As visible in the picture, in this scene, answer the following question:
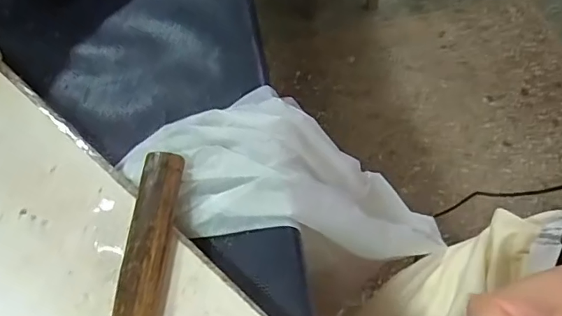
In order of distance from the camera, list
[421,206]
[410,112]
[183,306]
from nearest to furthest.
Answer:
[183,306] < [421,206] < [410,112]

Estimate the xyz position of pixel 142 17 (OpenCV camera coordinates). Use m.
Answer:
(-0.119, -0.121, 0.426)

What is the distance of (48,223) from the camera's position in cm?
31.2

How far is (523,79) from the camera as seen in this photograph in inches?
48.60

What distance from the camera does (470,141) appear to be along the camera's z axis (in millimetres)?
1168

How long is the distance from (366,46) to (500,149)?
425mm

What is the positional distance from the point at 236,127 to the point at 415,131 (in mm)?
926

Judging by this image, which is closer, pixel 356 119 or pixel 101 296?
pixel 101 296

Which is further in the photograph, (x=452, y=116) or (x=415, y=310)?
(x=452, y=116)

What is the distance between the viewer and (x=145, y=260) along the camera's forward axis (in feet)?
0.90

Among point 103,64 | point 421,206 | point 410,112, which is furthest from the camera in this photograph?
point 410,112

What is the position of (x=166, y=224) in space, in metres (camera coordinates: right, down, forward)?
(-0.067, 0.039, 0.290)

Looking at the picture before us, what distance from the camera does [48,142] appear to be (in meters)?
0.34

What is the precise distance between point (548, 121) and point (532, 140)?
6.6 cm

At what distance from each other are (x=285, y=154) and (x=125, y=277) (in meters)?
0.13

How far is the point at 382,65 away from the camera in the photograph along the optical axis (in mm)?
1299

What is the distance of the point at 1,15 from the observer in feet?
1.41

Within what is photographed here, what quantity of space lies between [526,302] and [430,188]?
88.7cm

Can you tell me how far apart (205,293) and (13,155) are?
173mm

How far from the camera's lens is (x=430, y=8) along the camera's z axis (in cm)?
138.0

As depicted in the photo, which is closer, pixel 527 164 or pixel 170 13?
pixel 170 13

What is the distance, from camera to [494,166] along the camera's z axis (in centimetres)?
113.4

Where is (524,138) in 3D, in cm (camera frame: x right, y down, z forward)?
(56.9, -4.7, 116.1)
